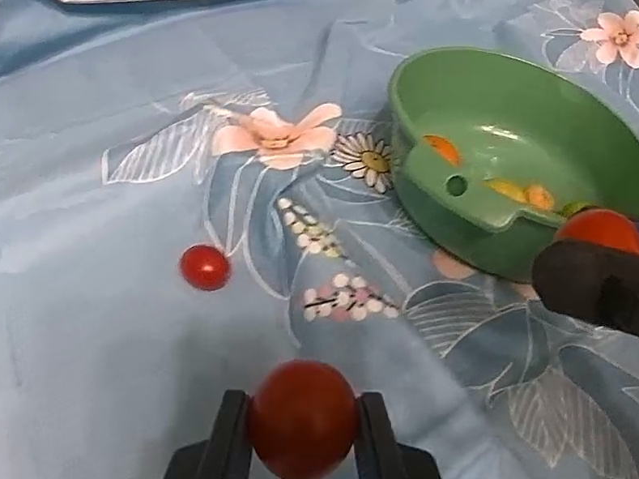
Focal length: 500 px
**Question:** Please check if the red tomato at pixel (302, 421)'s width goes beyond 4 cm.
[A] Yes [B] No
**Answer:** [B] No

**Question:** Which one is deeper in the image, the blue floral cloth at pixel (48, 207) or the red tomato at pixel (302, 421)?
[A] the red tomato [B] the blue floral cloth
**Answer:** [B] the blue floral cloth

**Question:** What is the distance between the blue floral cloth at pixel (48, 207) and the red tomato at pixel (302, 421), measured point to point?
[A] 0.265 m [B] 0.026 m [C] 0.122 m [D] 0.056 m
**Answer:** [A] 0.265 m

